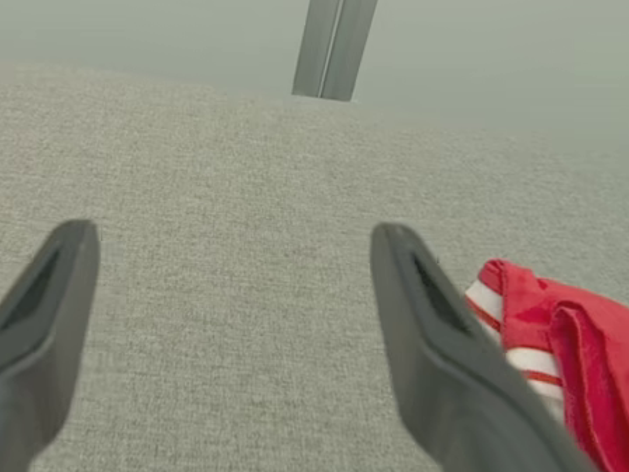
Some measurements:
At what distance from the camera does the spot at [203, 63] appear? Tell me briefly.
I'd estimate 77.9 centimeters.
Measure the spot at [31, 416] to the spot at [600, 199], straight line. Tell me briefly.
Around 40.0 centimeters, point to point.
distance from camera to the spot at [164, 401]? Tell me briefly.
I'd estimate 23.1 centimeters.
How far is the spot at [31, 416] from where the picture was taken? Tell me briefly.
About 7.3 centimeters.
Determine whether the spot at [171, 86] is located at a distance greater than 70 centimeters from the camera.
No.
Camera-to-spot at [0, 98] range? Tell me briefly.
Roughly 38.8 centimeters from the viewpoint.
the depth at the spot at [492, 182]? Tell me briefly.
That's 41.0 centimeters.
